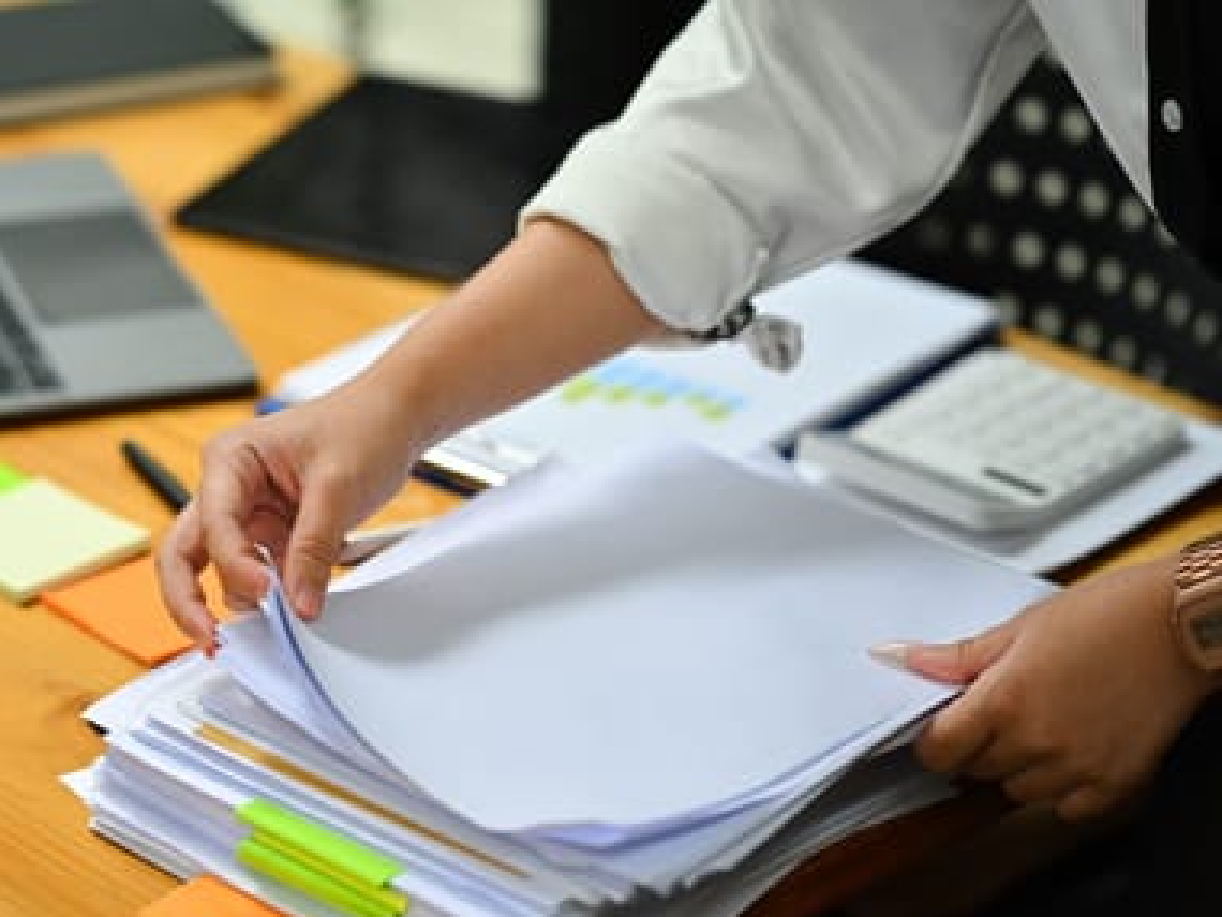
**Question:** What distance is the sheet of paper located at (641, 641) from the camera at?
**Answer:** Approx. 145 cm.

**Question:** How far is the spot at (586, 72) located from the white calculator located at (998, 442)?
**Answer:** Approx. 41 cm.

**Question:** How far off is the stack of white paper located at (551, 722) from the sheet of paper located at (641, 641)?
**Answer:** Approx. 7 cm.

